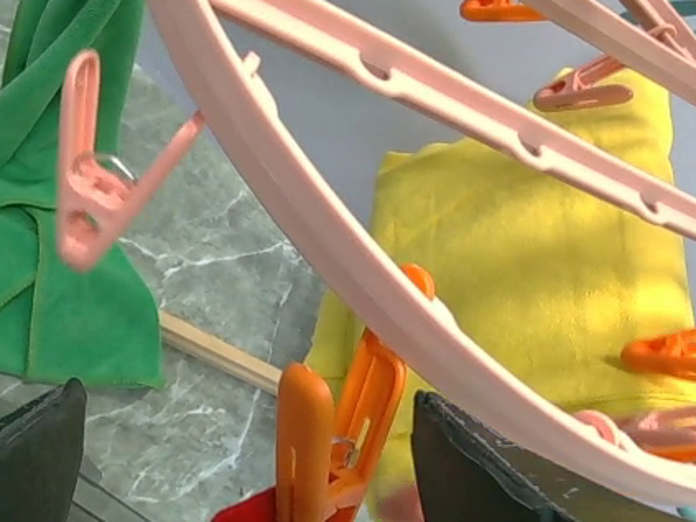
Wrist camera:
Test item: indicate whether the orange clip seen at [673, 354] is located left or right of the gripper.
Right.
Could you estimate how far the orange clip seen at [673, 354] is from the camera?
Approx. 12.1 inches.
